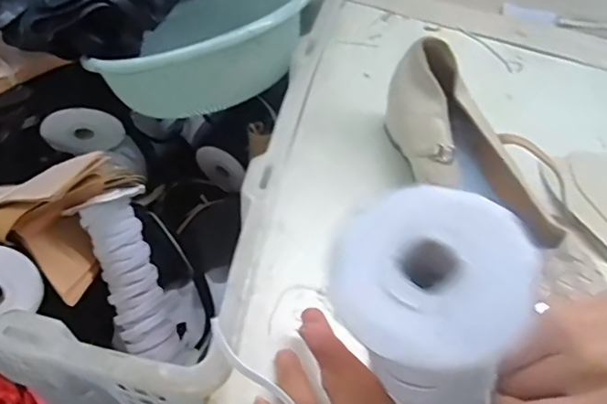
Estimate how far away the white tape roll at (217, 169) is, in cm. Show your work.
Edges: (195, 152), (242, 181)
Actual span ≈ 5.9 cm
Span in pixels = √((242 - 195)² + (181 - 152)²) = 55 px
Focal length ≈ 540 px
Distance from the camera = focal length × actual span / span in pixels = 540 × 5.9 / 55 = 57.9 cm
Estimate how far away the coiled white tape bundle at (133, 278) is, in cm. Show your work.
Edges: (118, 198), (172, 361)
Actual span ≈ 13.6 cm
Span in pixels = √((172 - 118)² + (361 - 198)²) = 172 px
Distance from the camera = focal length × actual span / span in pixels = 540 × 13.6 / 172 = 42.7 cm
